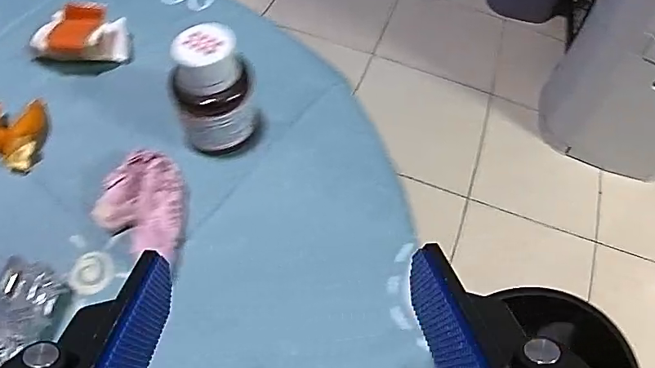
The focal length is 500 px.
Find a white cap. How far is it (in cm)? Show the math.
Location: (202, 54)
Edge pixels: (198, 24), (212, 94)
Size in pixels = √((212 − 198)² + (94 − 24)²) = 71 px
Actual size ≈ 3.6 cm
Depth = focal length × actual size / size in pixels = 500 × 3.6 / 71 = 25.4 cm
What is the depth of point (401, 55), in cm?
117.9
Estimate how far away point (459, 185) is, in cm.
96.3
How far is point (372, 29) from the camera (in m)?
1.231
